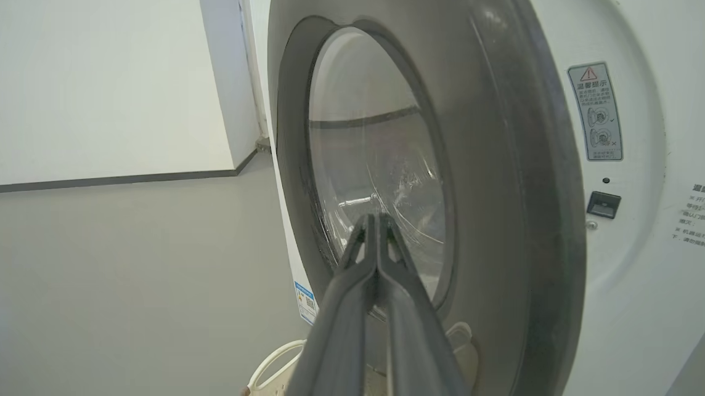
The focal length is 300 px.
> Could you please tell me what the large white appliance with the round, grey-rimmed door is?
A front-loading washing machine
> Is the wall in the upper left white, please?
Yes, the wall in the upper left is white.
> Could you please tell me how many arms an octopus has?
An octopus has eight arms.
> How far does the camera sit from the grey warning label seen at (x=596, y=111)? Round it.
23 cm
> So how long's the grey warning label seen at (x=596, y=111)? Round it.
8 cm
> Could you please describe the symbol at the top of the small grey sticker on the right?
It is a red triangle warning symbol.
